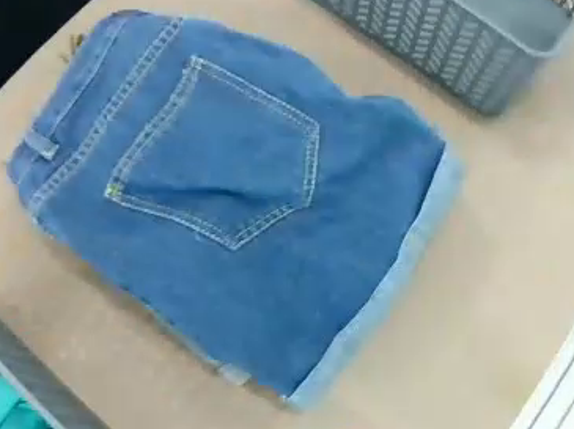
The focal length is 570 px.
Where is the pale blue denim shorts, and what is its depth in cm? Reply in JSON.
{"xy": [264, 205], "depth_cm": 40.4}
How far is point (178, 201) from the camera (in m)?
0.40
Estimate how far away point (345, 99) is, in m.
0.39
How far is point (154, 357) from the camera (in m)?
0.46
